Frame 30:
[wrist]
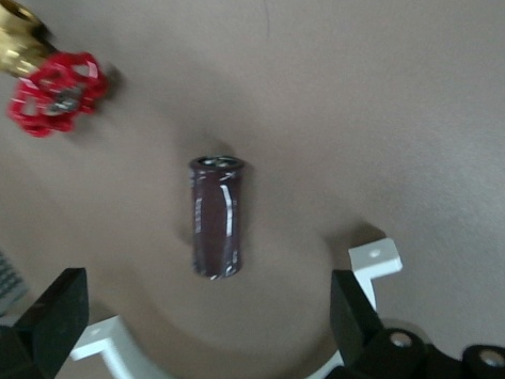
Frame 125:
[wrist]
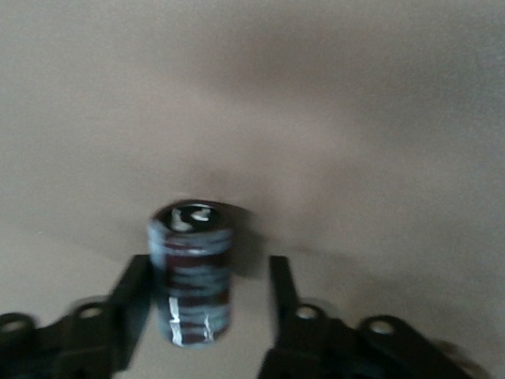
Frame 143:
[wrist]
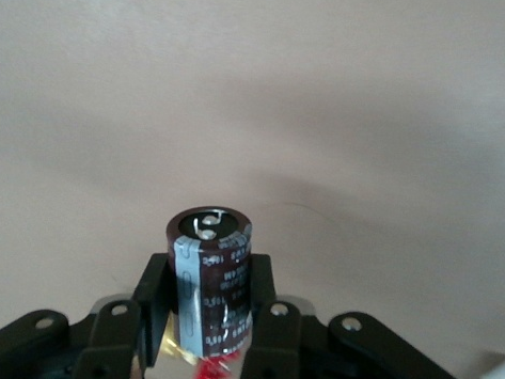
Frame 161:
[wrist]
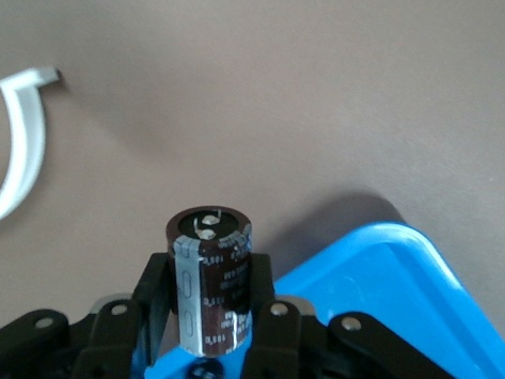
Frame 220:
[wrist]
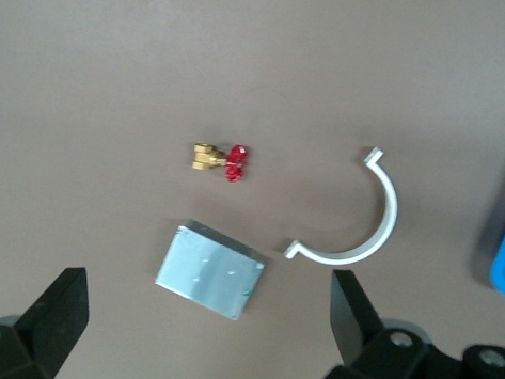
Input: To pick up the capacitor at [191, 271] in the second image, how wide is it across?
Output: The width across the capacitor at [191, 271] in the second image works out to 27 millimeters.
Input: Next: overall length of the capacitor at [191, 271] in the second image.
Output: Measured end to end, the capacitor at [191, 271] in the second image is approximately 51 millimeters.
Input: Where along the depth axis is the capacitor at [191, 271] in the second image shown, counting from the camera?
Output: The distance from the camera to the capacitor at [191, 271] in the second image shown is 139 millimeters.
